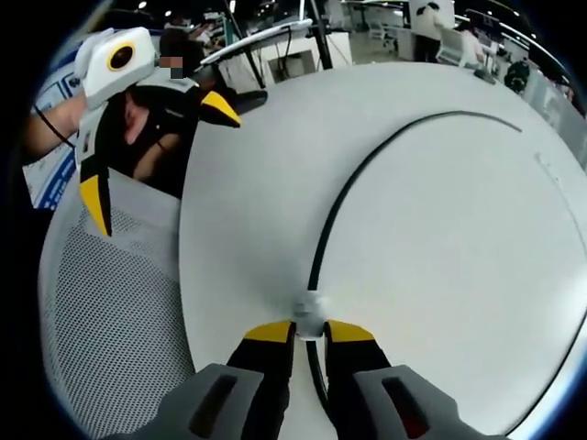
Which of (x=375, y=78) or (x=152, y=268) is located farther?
(x=375, y=78)

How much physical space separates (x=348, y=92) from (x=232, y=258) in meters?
0.325

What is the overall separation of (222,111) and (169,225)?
0.159 metres

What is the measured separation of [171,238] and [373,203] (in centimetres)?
23.5

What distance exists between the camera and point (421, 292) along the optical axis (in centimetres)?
11.5

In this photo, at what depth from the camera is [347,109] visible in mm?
243

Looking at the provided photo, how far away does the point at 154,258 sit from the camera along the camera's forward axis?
17.8 centimetres

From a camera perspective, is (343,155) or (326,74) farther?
(326,74)

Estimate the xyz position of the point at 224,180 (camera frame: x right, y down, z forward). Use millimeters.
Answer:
(-96, -60, 221)

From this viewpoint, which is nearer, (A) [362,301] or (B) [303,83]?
(A) [362,301]

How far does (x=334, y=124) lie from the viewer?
228 millimetres

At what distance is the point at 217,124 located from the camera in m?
0.158

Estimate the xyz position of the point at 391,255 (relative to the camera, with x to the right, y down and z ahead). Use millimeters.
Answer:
(67, 20, 135)

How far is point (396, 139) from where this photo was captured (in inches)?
7.58

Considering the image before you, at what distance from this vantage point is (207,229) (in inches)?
7.40

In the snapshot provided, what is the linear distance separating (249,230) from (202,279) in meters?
0.066

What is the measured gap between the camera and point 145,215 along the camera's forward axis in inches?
7.31

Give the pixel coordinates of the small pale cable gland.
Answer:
(309, 309)
